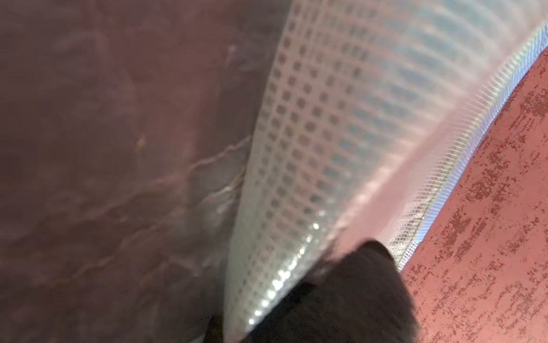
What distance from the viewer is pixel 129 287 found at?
0.060m

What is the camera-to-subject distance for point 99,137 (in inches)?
1.58

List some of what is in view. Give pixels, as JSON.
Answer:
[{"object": "mesh bag", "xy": [362, 69]}]

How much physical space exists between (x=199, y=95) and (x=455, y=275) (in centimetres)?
65.5

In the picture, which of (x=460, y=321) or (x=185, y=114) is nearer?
(x=185, y=114)

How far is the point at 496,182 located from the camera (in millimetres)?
548

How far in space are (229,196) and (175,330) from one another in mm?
39

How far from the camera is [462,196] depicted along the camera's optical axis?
22.58 inches

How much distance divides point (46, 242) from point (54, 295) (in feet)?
0.036

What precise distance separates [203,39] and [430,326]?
708 mm

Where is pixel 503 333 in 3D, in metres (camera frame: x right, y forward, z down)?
(0.356, 0.569, 0.238)

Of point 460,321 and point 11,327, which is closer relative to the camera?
point 11,327

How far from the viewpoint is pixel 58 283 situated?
0.046m

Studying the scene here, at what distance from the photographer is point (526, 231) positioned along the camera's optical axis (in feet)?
1.758

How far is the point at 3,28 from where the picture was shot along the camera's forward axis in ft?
0.088

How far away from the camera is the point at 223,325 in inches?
3.46

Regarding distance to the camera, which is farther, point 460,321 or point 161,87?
point 460,321

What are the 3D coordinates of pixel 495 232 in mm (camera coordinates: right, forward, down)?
(343, 557, 88)
